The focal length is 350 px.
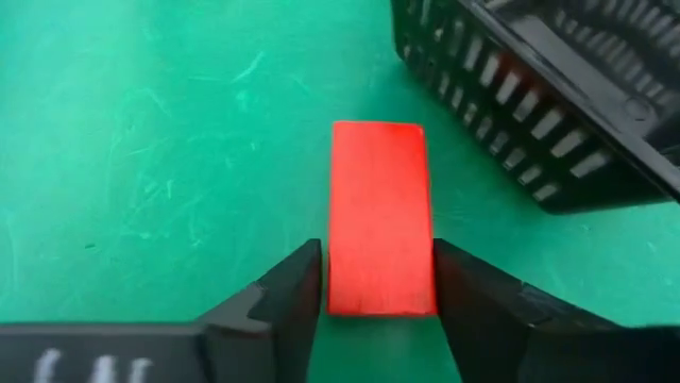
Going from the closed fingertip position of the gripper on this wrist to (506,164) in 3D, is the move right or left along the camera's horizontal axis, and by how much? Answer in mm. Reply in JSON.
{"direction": "right", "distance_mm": 44}

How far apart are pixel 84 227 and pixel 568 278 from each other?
15.8cm

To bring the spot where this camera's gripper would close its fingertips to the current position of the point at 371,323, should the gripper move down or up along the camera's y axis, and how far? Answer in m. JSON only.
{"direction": "down", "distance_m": 0.021}

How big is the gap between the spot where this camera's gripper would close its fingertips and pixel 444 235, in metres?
0.03

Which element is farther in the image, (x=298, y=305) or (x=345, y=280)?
(x=345, y=280)

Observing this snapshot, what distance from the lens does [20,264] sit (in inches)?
4.14

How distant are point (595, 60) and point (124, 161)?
0.19m

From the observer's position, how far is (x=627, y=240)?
0.12 m

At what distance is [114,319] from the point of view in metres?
0.10

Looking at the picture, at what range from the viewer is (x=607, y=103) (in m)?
0.14

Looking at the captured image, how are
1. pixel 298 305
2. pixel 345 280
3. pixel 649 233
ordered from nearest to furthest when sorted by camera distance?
pixel 298 305, pixel 345 280, pixel 649 233

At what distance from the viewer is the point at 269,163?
0.12 metres

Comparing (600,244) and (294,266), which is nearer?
(294,266)

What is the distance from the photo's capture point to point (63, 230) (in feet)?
0.36

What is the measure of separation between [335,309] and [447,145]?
0.07m

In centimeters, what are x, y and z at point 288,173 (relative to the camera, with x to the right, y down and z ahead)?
(-1.9, -0.7, 12.0)

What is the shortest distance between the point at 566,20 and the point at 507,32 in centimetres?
10.8

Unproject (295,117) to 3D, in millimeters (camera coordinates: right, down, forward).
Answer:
(-17, -28, 129)

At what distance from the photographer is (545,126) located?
0.277 feet

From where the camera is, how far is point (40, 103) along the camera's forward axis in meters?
0.13

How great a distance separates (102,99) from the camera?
0.424 feet

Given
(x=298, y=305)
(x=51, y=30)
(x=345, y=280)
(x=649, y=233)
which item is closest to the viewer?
(x=298, y=305)

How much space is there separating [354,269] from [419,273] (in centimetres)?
1.8

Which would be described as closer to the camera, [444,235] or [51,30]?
[444,235]

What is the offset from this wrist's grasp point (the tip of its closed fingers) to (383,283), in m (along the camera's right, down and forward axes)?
(0.001, 0.007, -0.013)

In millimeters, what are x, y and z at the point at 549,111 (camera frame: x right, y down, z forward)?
(49, -19, 80)

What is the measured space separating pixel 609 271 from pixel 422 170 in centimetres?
7.1
